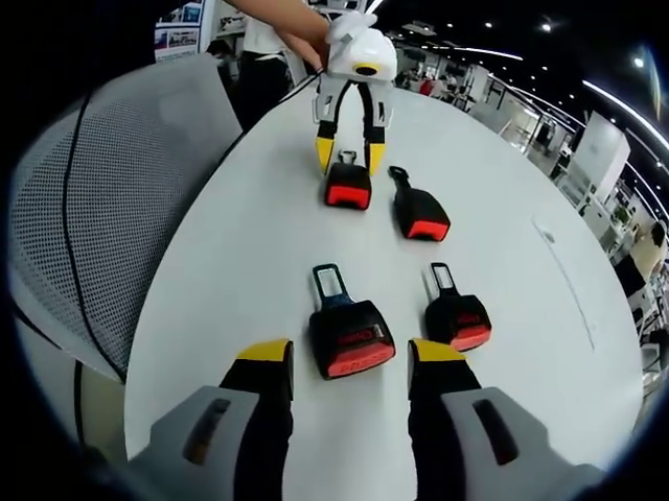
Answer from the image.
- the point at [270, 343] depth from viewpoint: 9.6 cm.
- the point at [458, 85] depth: 380.7 cm.
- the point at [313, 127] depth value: 43.5 cm.
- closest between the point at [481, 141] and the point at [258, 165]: The point at [258, 165].
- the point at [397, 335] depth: 16.5 cm.
